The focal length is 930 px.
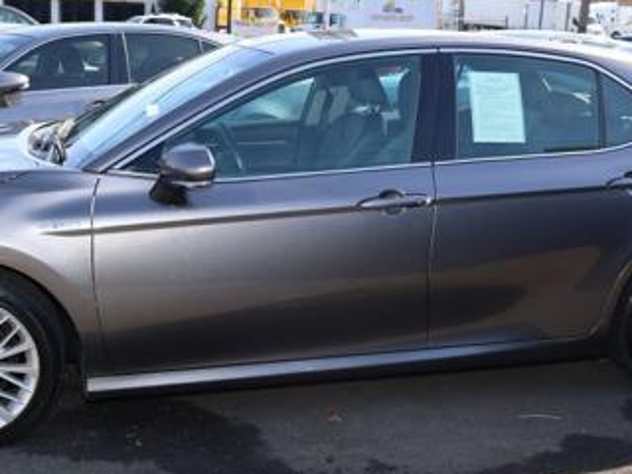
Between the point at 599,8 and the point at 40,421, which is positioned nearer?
the point at 40,421

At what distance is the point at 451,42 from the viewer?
163 inches

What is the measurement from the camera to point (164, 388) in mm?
3734

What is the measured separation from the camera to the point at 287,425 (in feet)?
13.4

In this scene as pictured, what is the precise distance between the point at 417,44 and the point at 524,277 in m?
1.13

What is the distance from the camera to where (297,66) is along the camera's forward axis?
3926 millimetres

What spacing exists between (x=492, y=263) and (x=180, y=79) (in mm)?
1642

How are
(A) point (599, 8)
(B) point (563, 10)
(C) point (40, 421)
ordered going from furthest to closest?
(A) point (599, 8)
(B) point (563, 10)
(C) point (40, 421)

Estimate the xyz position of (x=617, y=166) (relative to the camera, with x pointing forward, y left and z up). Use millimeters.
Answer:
(4218, -1354, 316)

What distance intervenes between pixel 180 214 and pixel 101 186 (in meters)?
0.33

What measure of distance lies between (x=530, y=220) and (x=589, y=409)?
1009 mm

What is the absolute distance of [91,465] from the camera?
3.65 meters

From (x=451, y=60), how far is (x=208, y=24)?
40.2 m

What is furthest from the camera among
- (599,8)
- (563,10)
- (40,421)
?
(599,8)

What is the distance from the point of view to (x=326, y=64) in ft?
13.0

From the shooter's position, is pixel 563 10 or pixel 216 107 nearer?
pixel 216 107

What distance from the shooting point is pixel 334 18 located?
4304 centimetres

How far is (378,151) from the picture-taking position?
3939 mm

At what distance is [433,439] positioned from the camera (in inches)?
158

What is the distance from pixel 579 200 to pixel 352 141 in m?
1.05

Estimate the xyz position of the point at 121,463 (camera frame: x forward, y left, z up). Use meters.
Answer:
(3.68, 0.78, -0.90)

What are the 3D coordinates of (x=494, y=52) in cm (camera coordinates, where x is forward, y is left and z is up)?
(419, -80, 83)

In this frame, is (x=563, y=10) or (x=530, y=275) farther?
(x=563, y=10)
